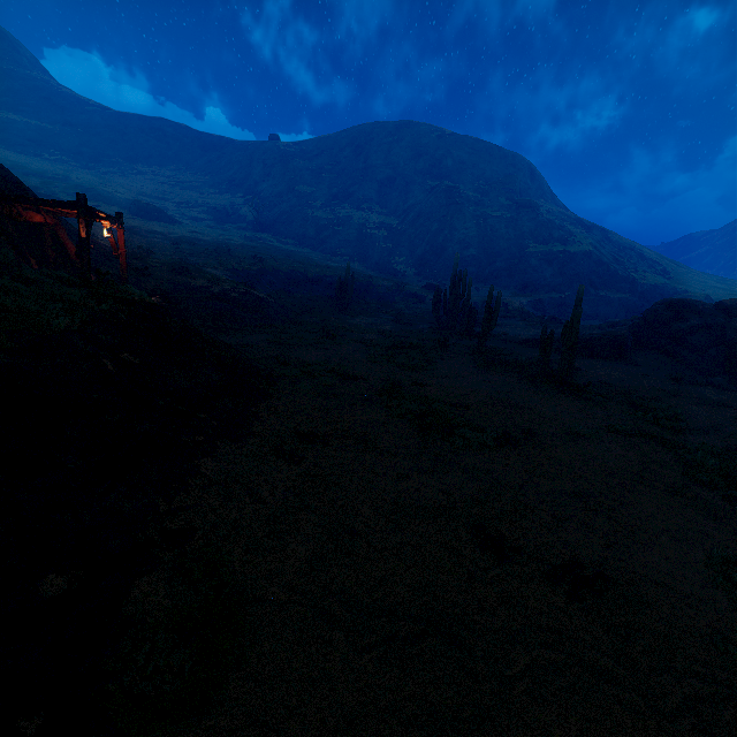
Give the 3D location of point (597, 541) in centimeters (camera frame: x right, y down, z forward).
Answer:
(342, 259, 551)

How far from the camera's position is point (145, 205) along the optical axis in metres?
54.5

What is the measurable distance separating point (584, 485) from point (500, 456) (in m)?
1.62

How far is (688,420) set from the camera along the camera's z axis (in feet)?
37.9

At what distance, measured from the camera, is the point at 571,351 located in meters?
14.9

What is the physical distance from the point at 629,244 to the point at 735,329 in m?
66.2

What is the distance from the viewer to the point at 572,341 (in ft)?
44.9

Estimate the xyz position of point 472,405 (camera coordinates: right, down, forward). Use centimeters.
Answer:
(317, 114, 1122)

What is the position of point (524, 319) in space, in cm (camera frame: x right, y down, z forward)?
(1528, -479, 3609)

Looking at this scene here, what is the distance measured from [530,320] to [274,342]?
1057 inches

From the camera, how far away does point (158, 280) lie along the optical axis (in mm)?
19797

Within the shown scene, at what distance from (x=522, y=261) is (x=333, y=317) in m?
39.4

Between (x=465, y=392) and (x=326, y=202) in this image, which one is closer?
(x=465, y=392)

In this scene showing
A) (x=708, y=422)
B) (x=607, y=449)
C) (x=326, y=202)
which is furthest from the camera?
(x=326, y=202)

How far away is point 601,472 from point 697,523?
1.69m

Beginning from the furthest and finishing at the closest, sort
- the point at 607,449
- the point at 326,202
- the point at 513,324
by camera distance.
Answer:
1. the point at 326,202
2. the point at 513,324
3. the point at 607,449

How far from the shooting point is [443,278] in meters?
54.8

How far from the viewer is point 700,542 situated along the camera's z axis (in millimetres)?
5727

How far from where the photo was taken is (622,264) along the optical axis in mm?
58406

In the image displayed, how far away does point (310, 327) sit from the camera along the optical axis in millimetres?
23094

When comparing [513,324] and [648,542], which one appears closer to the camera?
[648,542]

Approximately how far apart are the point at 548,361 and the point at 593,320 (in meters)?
38.3

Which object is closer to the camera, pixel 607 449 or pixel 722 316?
pixel 607 449
